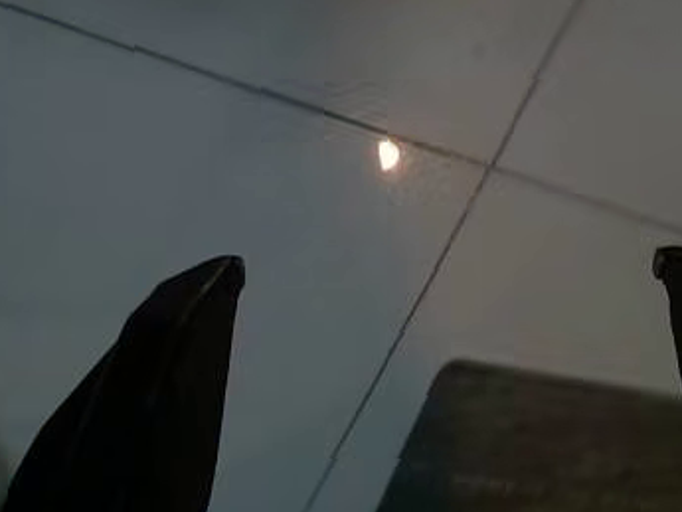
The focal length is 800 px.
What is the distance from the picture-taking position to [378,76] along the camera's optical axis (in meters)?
0.619

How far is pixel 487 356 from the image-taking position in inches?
32.01

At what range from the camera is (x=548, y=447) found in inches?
35.21

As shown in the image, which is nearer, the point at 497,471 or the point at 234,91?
the point at 234,91

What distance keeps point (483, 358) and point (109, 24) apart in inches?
18.80

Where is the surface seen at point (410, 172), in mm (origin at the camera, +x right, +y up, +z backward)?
(60, 72, -678)

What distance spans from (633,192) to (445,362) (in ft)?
0.828

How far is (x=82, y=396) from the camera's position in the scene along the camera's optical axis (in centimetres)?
8.1

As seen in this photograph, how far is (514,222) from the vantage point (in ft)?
2.351

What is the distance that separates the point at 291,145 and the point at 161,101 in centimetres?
10.9

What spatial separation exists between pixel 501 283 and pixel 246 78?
1.038 feet

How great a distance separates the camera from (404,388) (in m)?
0.831

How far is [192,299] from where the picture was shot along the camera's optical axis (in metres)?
0.095

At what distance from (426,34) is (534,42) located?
8.8 centimetres

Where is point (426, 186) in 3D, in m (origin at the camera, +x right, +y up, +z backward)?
(0.075, 0.061, -0.689)

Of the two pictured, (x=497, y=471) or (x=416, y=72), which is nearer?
(x=416, y=72)

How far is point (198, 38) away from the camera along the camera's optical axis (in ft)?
1.944

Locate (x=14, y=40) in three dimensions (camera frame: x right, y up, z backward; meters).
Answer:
(-0.241, 0.160, -0.586)

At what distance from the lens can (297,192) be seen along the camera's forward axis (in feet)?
2.229

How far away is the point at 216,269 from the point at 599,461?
892 mm
